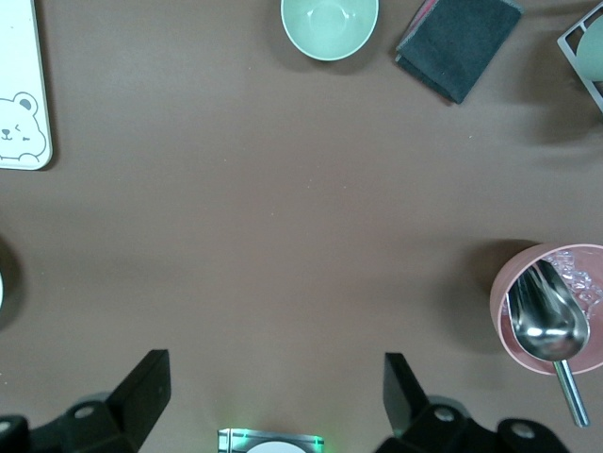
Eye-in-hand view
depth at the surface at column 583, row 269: 21 in
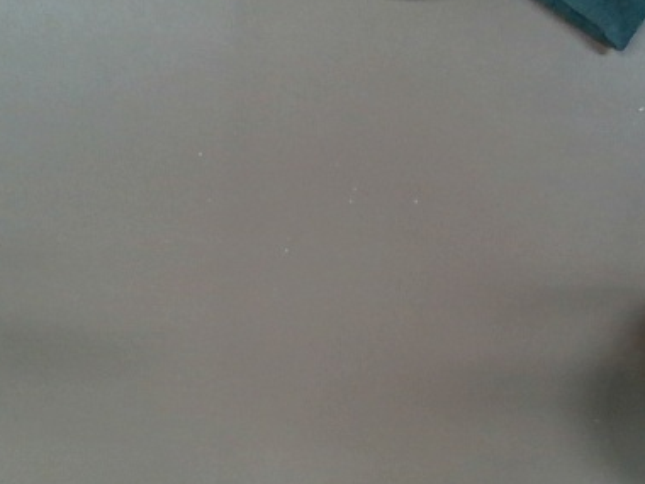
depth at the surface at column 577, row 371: 23 in
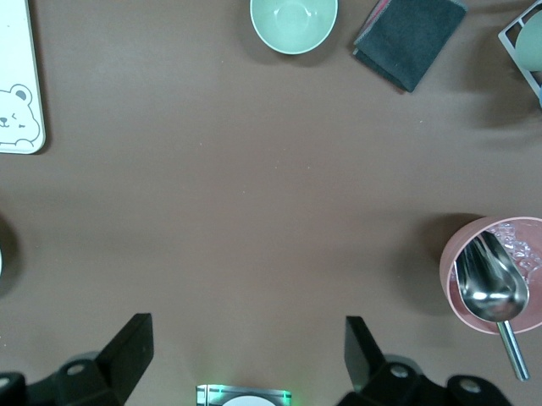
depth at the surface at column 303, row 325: 25 in
